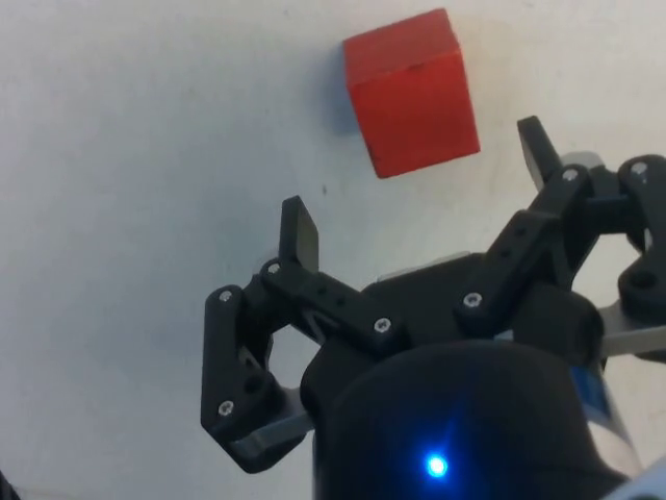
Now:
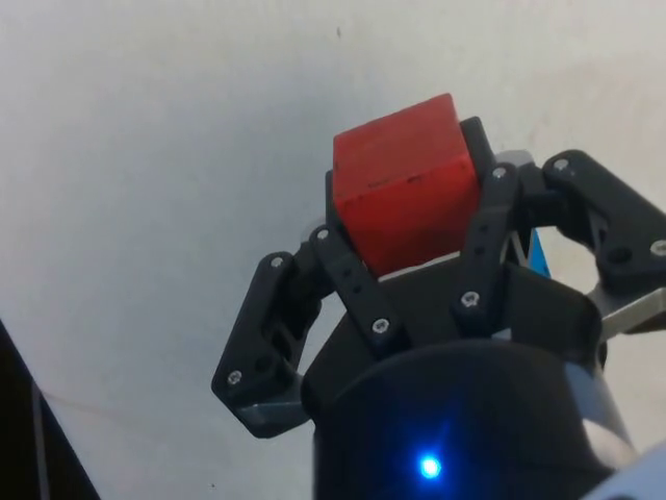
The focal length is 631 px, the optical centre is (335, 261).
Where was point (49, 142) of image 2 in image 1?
[21, 279]
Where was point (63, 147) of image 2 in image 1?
[37, 283]
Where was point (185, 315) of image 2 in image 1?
[162, 423]
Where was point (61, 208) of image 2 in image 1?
[34, 335]
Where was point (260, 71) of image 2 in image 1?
[245, 221]
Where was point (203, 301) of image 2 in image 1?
[181, 412]
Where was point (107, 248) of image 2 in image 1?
[82, 368]
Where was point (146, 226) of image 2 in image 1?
[123, 350]
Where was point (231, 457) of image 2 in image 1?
out of view
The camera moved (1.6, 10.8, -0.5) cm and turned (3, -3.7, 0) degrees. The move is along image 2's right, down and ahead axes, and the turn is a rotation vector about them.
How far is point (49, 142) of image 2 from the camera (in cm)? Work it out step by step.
Match in image 1: (21, 279)
Lens distortion: small
Corrected for the turn = (21, 279) rotated by (-3, 3.7, 0) degrees = (70, 311)
Parallax in y = 311 - 142 = 169 px
Pixels from centre = 311 - 261 = 50 px
Depth = (focal length × move down - pixels from centre × move ahead) / parallax = (631 × 10.8 - 50 × (-0.5)) / 169 = (6814.8 - (-25)) / 169 = 6839.8 / 169 = 40.5 cm
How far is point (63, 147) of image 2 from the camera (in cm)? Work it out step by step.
Match in image 1: (37, 283)
Lens distortion: small
Corrected for the turn = (37, 283) rotated by (-3, 3.7, 0) degrees = (85, 315)
Parallax in y = 315 - 147 = 168 px
Pixels from centre = 315 - 261 = 54 px
Depth = (focal length × move down - pixels from centre × move ahead) / parallax = (631 × 10.8 - 54 × (-0.5)) / 168 = (6814.8 - (-27)) / 168 = 6841.8 / 168 = 40.7 cm
